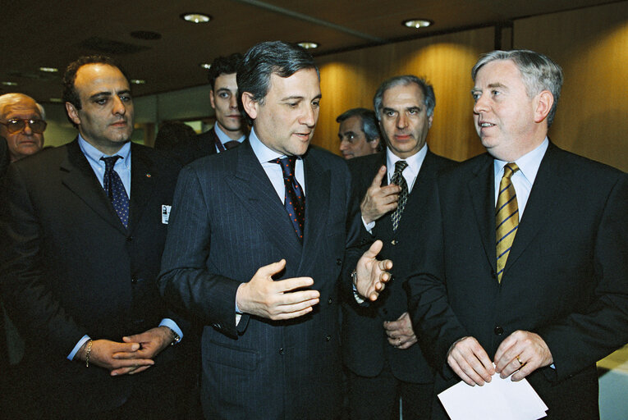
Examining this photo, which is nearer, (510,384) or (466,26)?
(510,384)

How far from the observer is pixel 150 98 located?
10.4 metres

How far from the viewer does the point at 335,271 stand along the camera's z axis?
1633mm

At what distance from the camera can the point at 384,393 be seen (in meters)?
2.13

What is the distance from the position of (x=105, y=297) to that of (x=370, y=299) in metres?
1.11

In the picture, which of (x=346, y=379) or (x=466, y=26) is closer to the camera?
(x=346, y=379)

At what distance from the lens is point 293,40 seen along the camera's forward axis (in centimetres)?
565

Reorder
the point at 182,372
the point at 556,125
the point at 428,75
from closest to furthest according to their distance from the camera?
the point at 182,372, the point at 556,125, the point at 428,75

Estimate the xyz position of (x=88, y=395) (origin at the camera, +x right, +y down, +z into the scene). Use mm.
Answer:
(-928, 765, 1752)

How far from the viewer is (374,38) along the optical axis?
18.0 ft

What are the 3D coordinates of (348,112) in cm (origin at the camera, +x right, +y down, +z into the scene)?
(31, -88, 386)

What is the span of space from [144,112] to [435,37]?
793 centimetres

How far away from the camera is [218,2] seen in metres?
4.17

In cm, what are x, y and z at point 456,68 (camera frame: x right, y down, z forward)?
(168, -167, 503)

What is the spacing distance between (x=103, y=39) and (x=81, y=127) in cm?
434

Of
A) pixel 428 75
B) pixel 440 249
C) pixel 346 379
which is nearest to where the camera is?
pixel 440 249

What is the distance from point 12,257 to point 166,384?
0.84 metres

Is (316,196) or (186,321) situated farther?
(186,321)

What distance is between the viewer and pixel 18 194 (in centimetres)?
174

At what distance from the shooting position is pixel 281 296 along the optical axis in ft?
4.06

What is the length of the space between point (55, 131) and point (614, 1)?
13.7m

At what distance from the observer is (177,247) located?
1.48 metres

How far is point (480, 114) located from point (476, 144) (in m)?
3.51
